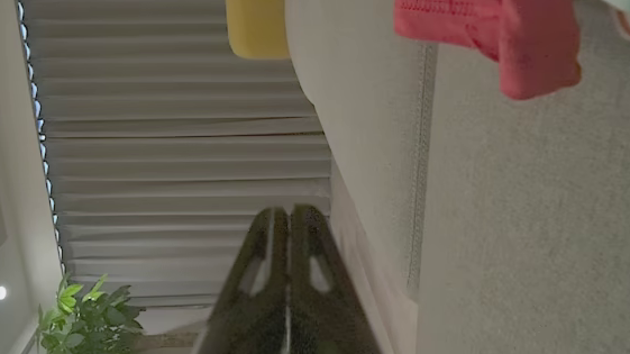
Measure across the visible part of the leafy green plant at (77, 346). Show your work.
Physical size ≈ 59.7 cm
Endpoints: (37, 350), (136, 341)
Size in pixels = √((136 - 37)² + (350 - 341)²) = 99 px
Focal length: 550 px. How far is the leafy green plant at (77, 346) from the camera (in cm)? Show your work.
Depth = focal length × physical size / size in pixels = 550 × 59.7 / 99 = 331.7 cm
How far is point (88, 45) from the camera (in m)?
3.61
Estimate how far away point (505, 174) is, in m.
0.26
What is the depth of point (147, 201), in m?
4.00
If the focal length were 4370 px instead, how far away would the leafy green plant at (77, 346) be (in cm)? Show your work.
Depth = focal length × physical size / size in pixels = 4370 × 59.7 / 99 = 2635.2 cm
